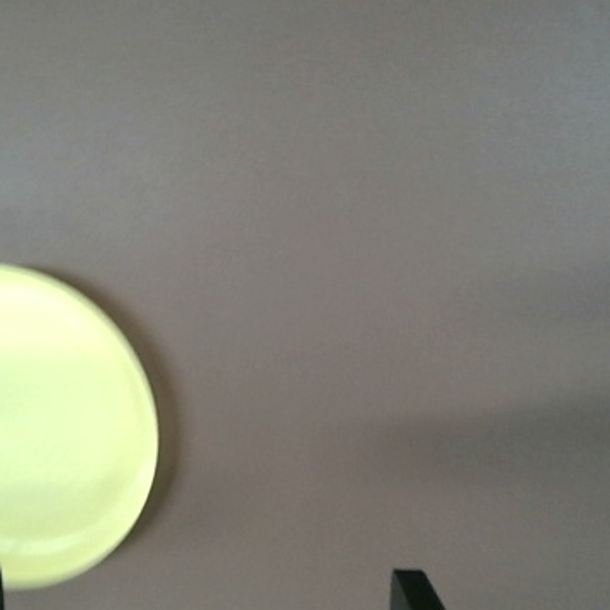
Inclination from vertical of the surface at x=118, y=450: 85 degrees
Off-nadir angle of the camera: 7 degrees
